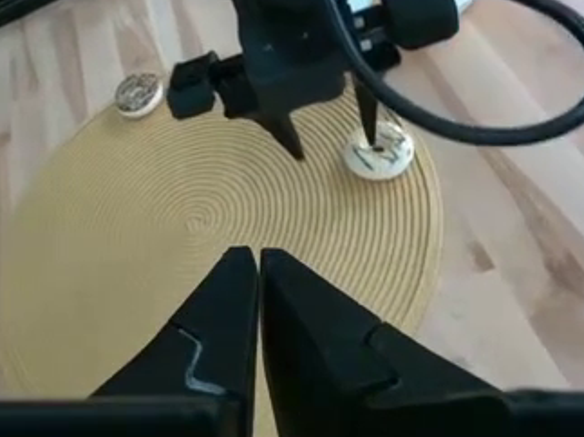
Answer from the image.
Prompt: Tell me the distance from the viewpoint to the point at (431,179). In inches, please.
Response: 17.3 in.

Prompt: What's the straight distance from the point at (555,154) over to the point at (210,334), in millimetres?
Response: 408 mm.

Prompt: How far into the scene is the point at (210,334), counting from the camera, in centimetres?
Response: 7.1 cm.

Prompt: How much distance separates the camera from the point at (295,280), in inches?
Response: 3.6 in.

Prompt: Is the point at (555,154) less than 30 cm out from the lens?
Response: No.

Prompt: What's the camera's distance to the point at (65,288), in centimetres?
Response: 46.7 cm.

